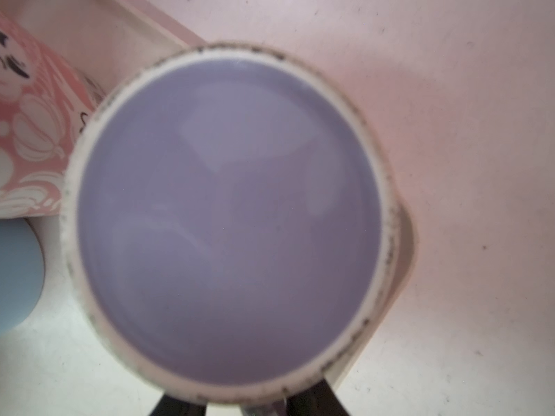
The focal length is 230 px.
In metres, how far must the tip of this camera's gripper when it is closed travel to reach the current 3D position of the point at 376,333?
0.091

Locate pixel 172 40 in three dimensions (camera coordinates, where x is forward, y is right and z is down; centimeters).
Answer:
(12.1, -5.8, -8.7)

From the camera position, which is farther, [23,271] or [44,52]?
[23,271]

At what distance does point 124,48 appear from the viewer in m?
0.125

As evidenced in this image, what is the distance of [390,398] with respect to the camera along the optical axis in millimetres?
148

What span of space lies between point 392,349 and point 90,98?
0.694 feet

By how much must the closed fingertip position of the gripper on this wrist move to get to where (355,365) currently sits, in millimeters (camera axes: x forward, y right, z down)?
(52, 60, 36)

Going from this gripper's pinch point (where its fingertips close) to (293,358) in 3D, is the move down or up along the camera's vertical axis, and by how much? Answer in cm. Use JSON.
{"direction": "up", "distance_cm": 2.0}

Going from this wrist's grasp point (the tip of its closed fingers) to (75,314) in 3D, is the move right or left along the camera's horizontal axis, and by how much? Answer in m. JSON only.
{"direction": "left", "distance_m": 0.108}

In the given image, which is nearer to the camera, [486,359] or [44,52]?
[44,52]

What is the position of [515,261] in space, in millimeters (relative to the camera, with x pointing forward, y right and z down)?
(153, 131, 28)

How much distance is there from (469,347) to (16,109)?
9.46 inches

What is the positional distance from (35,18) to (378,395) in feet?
0.967

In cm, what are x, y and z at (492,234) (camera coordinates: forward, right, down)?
(15.2, 11.9, 1.4)

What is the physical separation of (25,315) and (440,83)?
0.277 m

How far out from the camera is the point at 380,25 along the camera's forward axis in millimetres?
144

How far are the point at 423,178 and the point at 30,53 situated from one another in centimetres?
19.4

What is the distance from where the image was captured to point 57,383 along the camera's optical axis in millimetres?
126

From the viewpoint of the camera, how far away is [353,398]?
14.5 cm

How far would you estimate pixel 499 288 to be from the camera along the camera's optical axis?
0.153 meters

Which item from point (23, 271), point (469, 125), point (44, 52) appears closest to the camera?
point (44, 52)

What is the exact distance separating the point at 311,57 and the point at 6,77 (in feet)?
0.455

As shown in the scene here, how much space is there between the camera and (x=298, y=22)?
0.139 metres

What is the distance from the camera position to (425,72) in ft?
0.481

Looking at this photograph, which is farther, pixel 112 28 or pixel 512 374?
pixel 512 374

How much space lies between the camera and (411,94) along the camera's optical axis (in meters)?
0.146

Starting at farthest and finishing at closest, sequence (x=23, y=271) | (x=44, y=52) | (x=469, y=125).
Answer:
(x=469, y=125)
(x=23, y=271)
(x=44, y=52)
